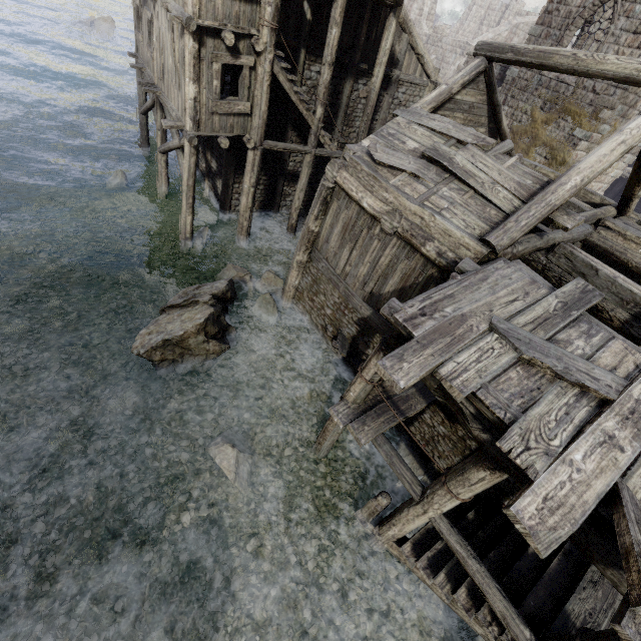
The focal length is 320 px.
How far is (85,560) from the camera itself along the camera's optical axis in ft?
19.9

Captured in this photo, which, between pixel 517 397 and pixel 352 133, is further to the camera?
pixel 352 133

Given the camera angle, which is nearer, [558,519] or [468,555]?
[558,519]

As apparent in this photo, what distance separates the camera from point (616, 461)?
348 cm

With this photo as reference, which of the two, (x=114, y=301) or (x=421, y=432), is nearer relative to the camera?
(x=421, y=432)

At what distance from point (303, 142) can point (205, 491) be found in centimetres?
1437

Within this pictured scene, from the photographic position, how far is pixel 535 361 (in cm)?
423

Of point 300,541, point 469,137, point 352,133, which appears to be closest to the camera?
point 300,541

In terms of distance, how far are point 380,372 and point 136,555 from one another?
245 inches

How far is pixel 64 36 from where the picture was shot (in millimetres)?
31203

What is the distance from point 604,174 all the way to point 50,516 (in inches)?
1063

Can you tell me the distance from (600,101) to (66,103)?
99.7 ft

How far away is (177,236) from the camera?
13.9m

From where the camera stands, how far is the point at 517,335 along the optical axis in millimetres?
4508

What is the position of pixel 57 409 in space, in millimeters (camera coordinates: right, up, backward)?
(-6463, -2179, -7879)

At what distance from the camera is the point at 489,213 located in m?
6.47

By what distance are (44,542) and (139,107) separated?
19.3 m

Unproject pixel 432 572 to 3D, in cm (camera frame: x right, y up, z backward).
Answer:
(204, -460, -585)

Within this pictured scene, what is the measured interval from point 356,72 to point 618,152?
11422 mm

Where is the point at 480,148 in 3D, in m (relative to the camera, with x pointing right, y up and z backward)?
(3.65, 3.93, -7.32)

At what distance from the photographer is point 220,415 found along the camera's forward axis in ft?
28.3

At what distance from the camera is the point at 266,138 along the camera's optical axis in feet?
45.5

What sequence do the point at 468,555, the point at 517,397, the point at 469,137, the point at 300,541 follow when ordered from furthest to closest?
the point at 469,137, the point at 300,541, the point at 468,555, the point at 517,397
